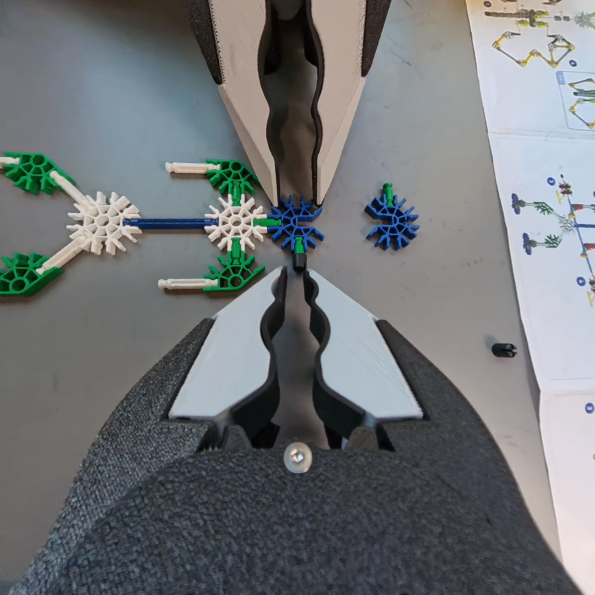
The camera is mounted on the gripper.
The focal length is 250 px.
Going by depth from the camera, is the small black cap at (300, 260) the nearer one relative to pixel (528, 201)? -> Yes
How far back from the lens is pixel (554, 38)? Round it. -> 21 cm
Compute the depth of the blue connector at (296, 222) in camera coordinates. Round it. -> 16 cm
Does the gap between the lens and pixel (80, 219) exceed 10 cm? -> Yes
